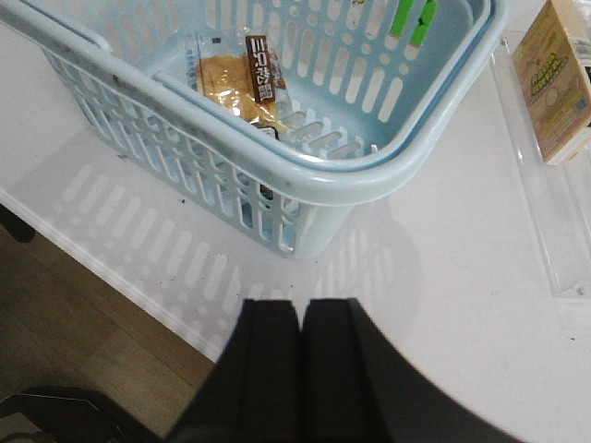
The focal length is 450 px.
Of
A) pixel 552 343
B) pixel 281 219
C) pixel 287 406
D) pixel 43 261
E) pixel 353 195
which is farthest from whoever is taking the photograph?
pixel 43 261

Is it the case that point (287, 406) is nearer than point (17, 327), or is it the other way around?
point (287, 406)

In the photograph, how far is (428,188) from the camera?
0.449 m

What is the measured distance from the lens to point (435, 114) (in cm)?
24.6

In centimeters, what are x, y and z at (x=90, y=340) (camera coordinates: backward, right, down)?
(-114.8, -50.7, 32.4)

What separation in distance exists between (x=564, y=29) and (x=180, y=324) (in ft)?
1.493

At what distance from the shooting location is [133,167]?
1.404 ft

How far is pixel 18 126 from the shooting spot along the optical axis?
43.8 centimetres

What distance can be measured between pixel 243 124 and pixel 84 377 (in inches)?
42.93

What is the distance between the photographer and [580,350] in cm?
38.5

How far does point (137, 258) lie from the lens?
387 millimetres

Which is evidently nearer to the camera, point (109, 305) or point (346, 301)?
point (346, 301)

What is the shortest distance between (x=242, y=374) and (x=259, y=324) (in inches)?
0.75

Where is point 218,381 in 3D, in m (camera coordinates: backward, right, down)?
(-0.082, -0.013, 0.031)

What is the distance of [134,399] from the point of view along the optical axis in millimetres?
1093

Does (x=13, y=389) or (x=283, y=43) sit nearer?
(x=283, y=43)

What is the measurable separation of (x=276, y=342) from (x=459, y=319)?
334mm

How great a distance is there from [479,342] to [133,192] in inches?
12.91

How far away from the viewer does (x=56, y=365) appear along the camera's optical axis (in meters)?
1.112

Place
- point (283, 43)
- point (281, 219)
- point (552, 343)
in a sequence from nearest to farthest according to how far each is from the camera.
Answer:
point (281, 219)
point (552, 343)
point (283, 43)

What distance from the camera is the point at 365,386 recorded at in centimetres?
8.1

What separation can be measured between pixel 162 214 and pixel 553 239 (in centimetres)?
36.6

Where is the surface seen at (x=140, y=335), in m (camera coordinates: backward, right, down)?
(-1.161, -0.385, 0.317)
